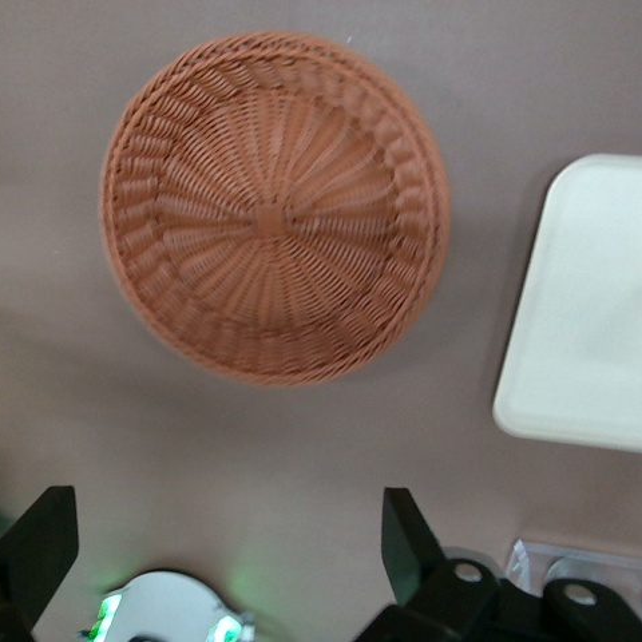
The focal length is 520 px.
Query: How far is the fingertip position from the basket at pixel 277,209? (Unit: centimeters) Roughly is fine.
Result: approximately 34 cm
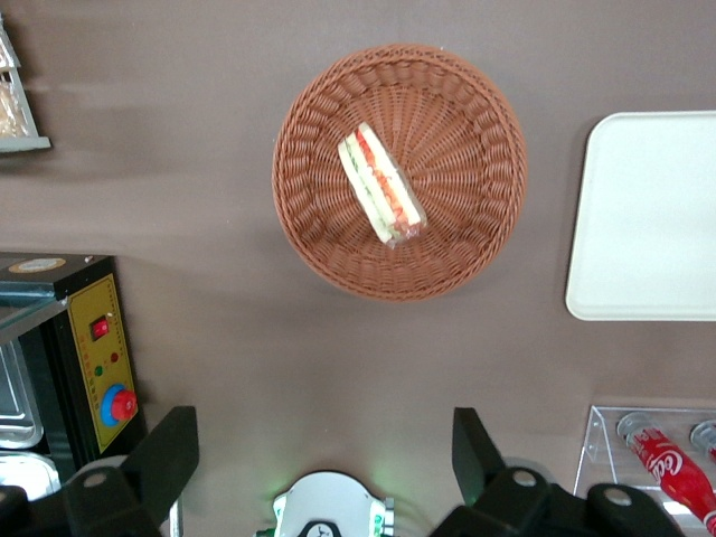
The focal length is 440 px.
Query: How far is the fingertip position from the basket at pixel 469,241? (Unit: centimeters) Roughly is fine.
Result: approximately 42 cm
